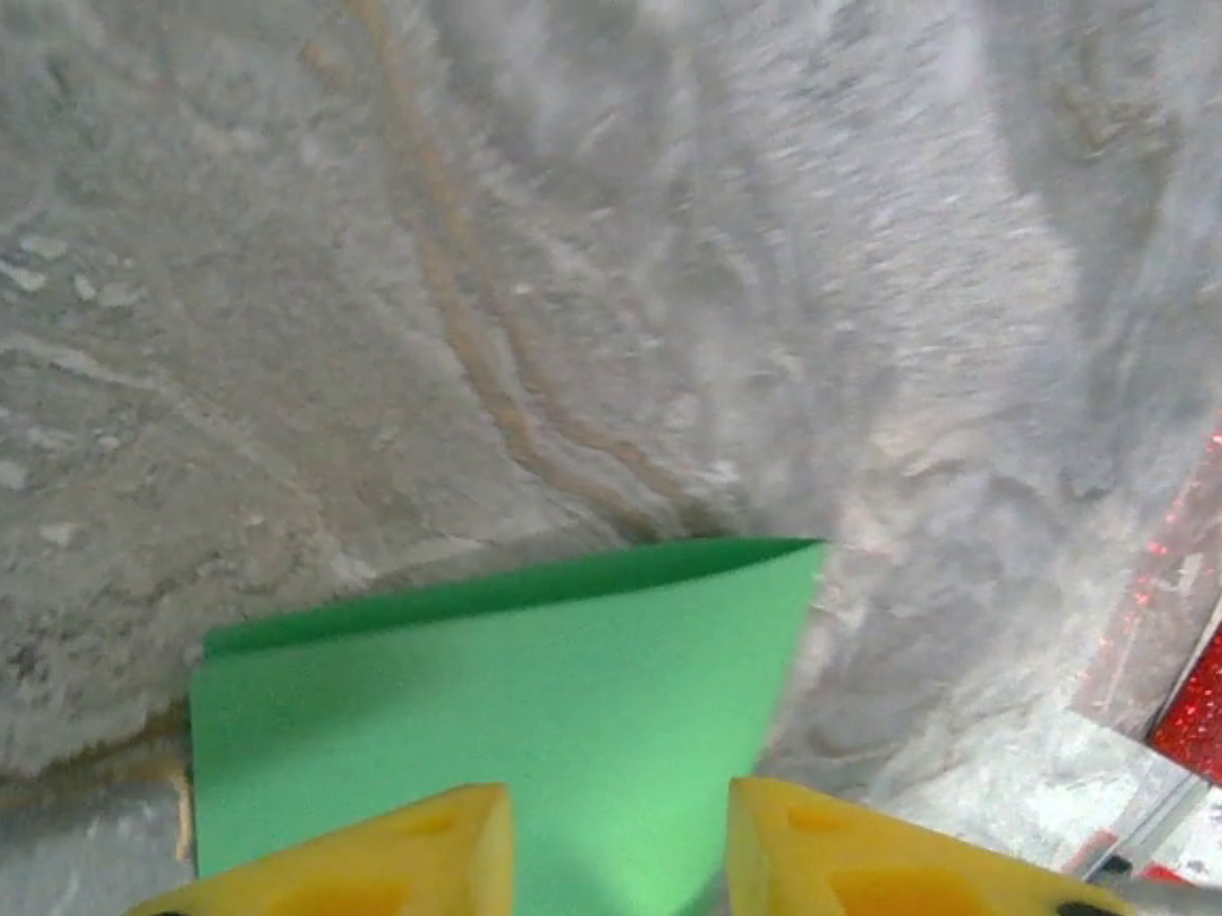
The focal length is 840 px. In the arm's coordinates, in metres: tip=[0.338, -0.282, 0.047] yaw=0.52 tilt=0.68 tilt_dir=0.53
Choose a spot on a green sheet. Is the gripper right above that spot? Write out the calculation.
Green sheet: at (604, 685)
Spot straight below the gripper: (477, 694)
Offset right in the image ~ 0.021 m
Offset up in the image ~ -0.008 m
Image right, in the arm's axes = (cos(yaw), sin(yaw)) = (cos(0.52), sin(0.52)) = (0.868, 0.497)
Image up, in the arm's axes = (-sin(yaw), cos(yaw)) = (-0.497, 0.868)
Move = offset right * image right + offset up * image up = 0.021 * (0.868, 0.497) + (-0.008) * (-0.497, 0.868) = (0.022, 0.003) m
Goal = tip + move = (0.338, -0.282) + (0.022, 0.003) = (0.360, -0.279) m
Distance to move = sqrt(0.022**2 + 0.003**2) = 0.022 m
Lined up (within 0.02 m)? 0.022 >= 0.02, so no
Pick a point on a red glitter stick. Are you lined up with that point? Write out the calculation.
Red glitter stick: at (1214, 727)
Spot straight below the gripper: (477, 694)
Offset right in the image ~ 0.378 m
Offset up in the image ~ -0.192 m
Image right, in the arm's axes = (cos(yaw), sin(yaw)) = (cos(0.52), sin(0.52)) = (0.868, 0.497)
Image up, in the arm's axes = (-sin(yaw), cos(yaw)) = (-0.497, 0.868)
Move = offset right * image right + offset up * image up = 0.378 * (0.868, 0.497) + (-0.192) * (-0.497, 0.868) = (0.424, 0.021) m
Goal = tip + move = (0.338, -0.282) + (0.424, 0.021) = (0.762, -0.261) m
Distance to move = sqrt(0.424**2 + 0.021**2) = 0.425 m
Lined up (within 0.02 m)? 0.425 >= 0.02, so no
